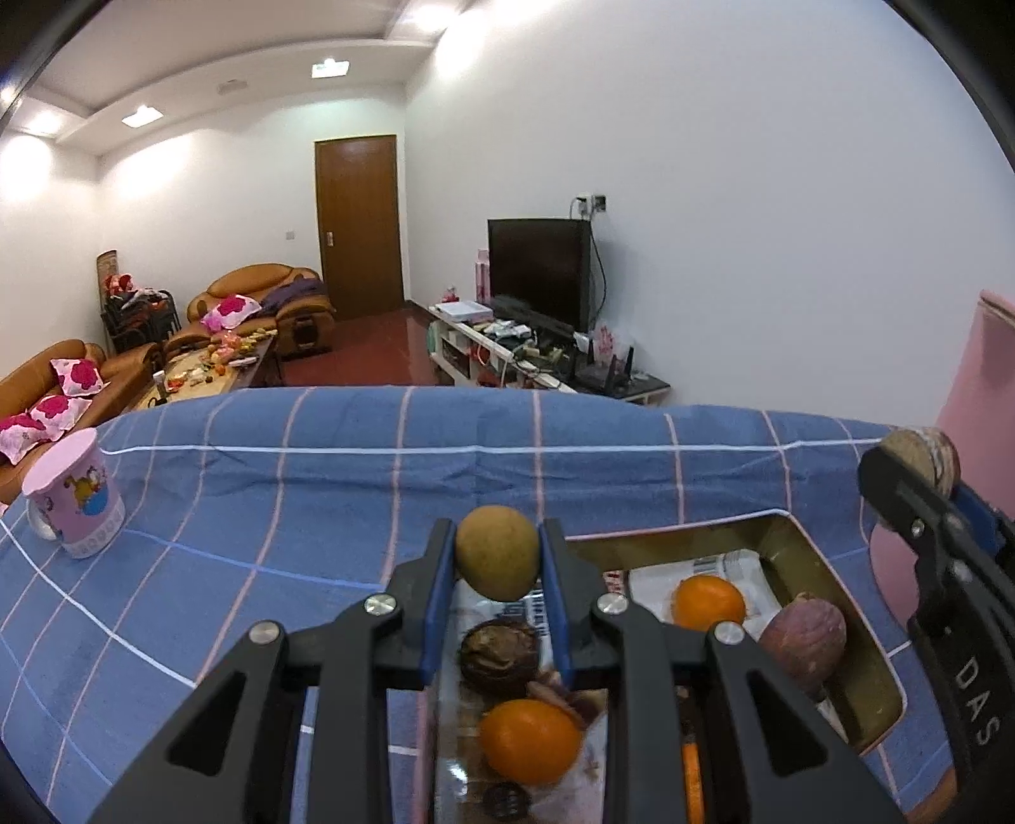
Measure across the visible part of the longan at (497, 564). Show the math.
True span ≈ 2.8 cm
Opposite edges: (497, 504), (497, 601)
Span in pixels = 601 − 504 = 97 px
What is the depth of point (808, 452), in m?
0.220
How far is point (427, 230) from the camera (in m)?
3.217
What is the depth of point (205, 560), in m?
0.202
